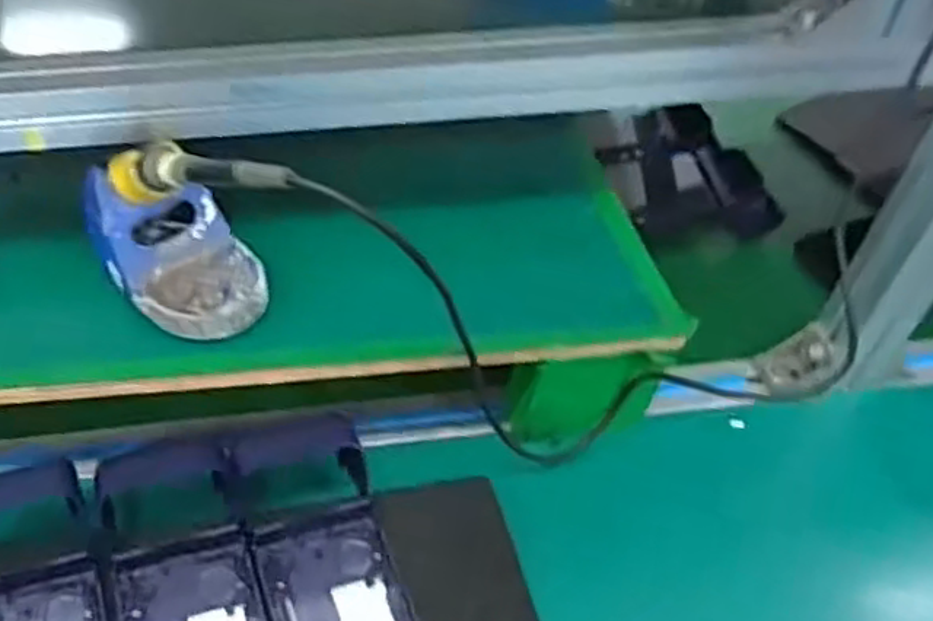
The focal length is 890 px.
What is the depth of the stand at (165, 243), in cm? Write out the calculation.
Edges: (109, 160), (235, 339)
Actual size: about 13.2 cm
Size in pixels = sqrt((235 - 109)^2 + (339 - 160)^2) = 219 px
Depth = focal length * actual size / size in pixels = 890 * 13.2 / 219 = 53.6 cm
